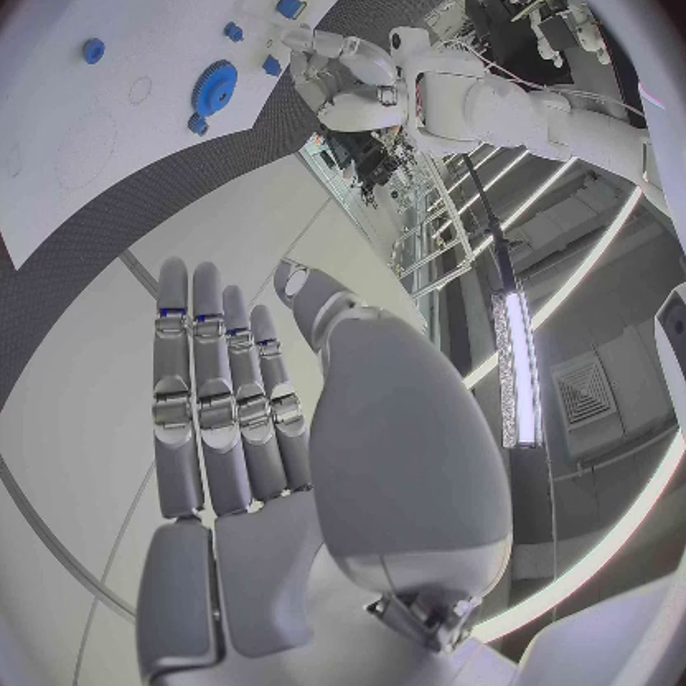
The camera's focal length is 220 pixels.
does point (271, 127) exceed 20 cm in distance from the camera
yes
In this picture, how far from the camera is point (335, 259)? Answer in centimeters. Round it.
123 cm
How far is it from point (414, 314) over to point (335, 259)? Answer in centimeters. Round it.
63 cm
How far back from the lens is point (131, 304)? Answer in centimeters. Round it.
70 cm
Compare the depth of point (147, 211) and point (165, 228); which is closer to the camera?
point (147, 211)
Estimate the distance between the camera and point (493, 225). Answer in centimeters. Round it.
58 cm
